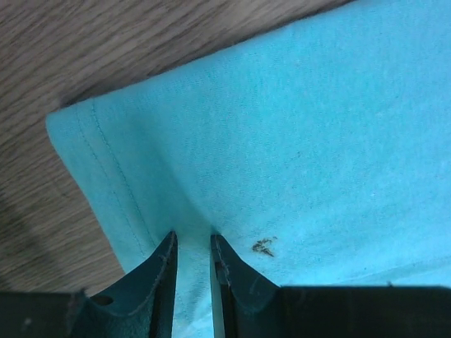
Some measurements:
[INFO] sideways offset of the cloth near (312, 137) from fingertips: 4.6 centimeters to the right
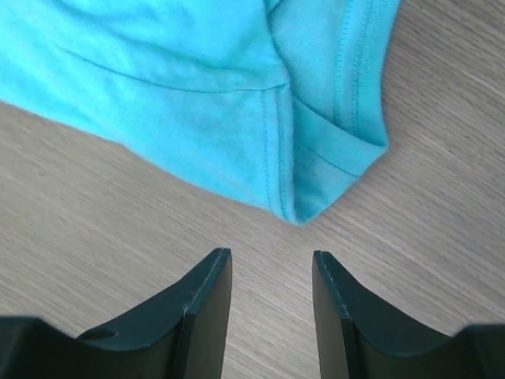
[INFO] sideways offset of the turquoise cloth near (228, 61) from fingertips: 2.0 centimeters to the left
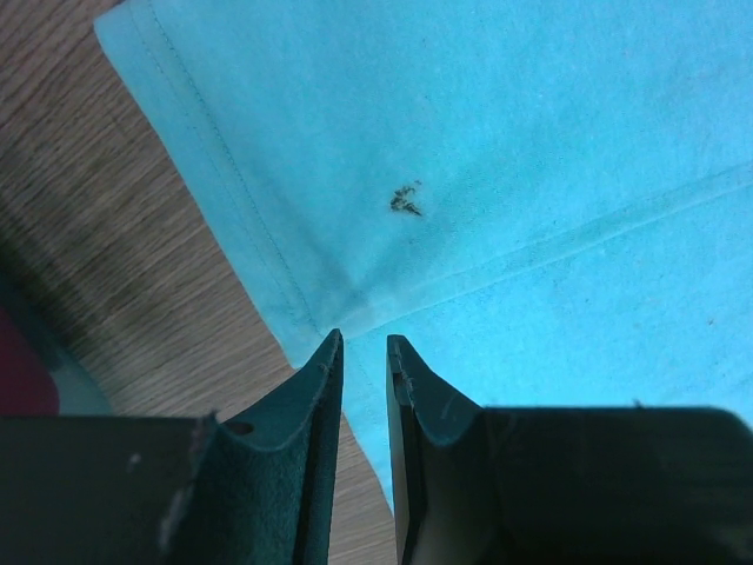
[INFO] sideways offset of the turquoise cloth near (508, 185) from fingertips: 4.7 centimeters to the right
